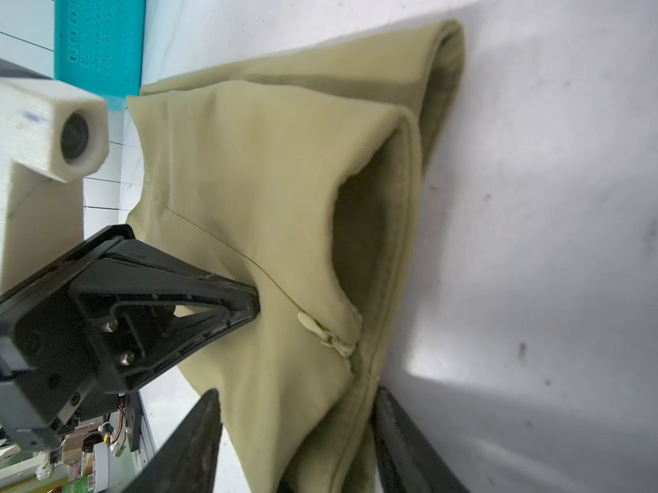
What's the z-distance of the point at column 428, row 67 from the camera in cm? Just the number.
7.5
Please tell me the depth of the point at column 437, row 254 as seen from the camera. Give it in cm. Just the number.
8.8
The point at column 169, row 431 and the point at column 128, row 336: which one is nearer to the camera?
point at column 128, row 336
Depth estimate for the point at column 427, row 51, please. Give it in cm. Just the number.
7.4
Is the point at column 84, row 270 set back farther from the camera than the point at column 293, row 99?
yes
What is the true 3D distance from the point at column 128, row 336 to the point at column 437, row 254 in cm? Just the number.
14.7
